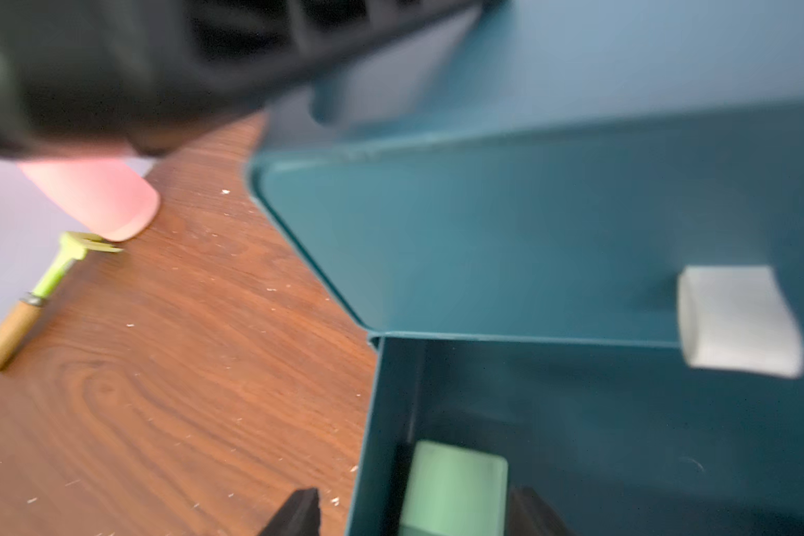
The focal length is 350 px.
> is the blurred green plug left or right of the white tab handle in this picture?
(A) left
(B) right
A
> would the white tab handle travel farther from the camera or closer to it on its way to the blurred green plug?
(A) farther
(B) closer
A
> Which vertical direction in the frame moves the gripper toward the blurred green plug?
(A) up
(B) down
B
> robot gripper, avoid the white tab handle: which vertical image direction?
(A) up
(B) down
B
